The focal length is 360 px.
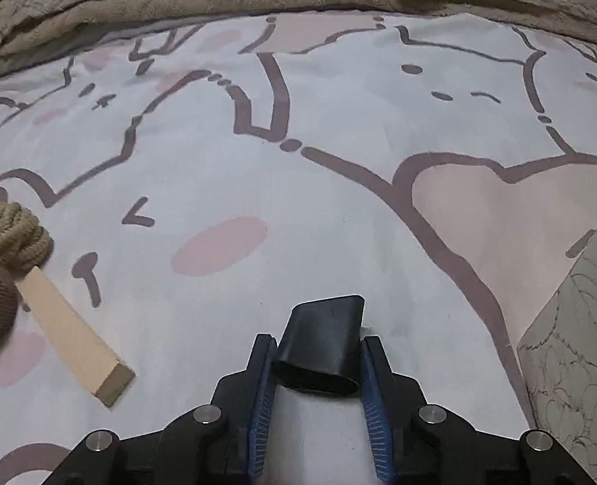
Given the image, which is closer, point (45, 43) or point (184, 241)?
point (184, 241)

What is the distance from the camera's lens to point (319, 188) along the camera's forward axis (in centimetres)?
18.1

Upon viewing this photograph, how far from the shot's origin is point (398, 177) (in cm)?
18.4

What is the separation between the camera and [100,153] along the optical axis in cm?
23.4

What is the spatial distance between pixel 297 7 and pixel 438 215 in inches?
18.22

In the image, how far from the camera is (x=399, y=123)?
0.220 m

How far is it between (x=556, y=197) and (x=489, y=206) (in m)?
0.053

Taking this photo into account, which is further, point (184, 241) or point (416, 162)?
point (416, 162)

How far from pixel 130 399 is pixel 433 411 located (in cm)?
10.5

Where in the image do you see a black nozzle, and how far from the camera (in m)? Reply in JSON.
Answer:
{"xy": [320, 350], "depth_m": 0.106}

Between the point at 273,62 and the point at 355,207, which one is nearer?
the point at 355,207

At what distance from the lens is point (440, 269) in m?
0.145

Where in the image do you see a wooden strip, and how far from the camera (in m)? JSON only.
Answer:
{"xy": [79, 341], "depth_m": 0.121}

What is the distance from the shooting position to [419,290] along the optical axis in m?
0.139

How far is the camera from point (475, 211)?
0.167 metres

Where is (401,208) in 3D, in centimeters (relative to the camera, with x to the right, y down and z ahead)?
(5.0, -1.7, 17.0)

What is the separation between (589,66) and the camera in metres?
0.318

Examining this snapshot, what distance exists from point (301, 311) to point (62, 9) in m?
0.656

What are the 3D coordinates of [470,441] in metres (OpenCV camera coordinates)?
(0.037, 0.043, 0.063)
